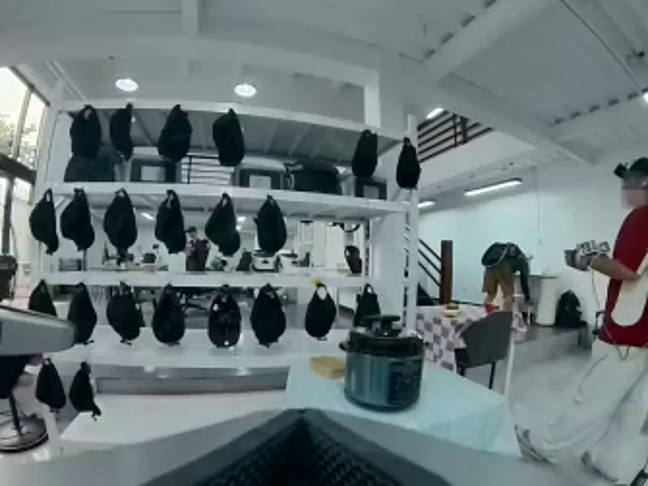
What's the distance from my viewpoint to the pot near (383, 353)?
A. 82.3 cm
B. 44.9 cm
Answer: A
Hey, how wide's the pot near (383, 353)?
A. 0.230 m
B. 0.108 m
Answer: A
